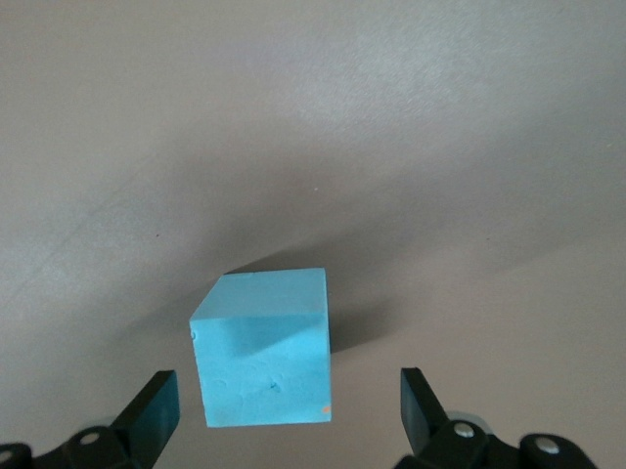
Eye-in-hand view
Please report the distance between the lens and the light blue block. 17.0 centimeters from the camera.
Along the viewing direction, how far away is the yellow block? I can't spot any yellow block.
